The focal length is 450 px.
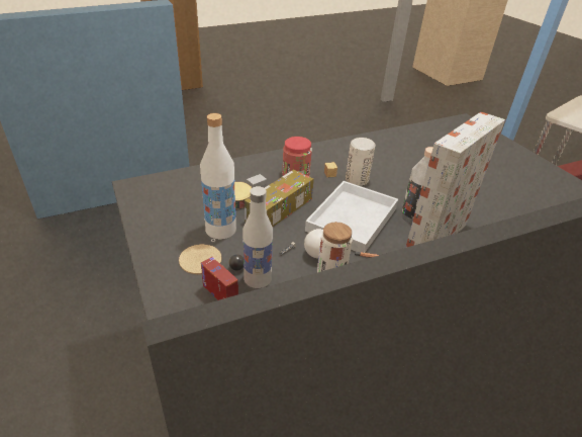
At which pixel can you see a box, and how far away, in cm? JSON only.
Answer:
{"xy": [454, 178], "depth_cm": 93.0}

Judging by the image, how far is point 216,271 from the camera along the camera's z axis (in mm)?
905

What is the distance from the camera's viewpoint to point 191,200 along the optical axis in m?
1.212

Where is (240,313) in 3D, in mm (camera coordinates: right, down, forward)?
(-33, 62, 297)

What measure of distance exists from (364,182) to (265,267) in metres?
0.483

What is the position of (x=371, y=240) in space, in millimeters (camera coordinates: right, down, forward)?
(189, 52, 1095)

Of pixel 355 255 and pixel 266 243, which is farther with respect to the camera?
pixel 355 255

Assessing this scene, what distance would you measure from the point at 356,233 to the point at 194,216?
41.1 centimetres

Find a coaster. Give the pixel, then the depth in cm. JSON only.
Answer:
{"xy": [196, 256], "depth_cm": 103.3}

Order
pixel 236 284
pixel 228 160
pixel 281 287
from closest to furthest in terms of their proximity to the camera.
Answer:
pixel 281 287
pixel 236 284
pixel 228 160

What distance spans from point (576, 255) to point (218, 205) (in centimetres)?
73.2

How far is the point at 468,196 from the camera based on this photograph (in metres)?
1.073

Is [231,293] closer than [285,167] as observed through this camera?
Yes

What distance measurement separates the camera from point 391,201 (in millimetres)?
1215

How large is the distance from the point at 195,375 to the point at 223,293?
0.595 meters

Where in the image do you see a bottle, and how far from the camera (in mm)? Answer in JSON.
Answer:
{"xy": [258, 242], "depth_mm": 892}

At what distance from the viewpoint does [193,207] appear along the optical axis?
3.895 feet

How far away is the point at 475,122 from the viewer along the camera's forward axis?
0.991 meters

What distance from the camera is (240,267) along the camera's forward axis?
3.261 feet

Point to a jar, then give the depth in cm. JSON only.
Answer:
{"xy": [297, 155], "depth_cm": 125.1}

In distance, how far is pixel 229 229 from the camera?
108.7 cm
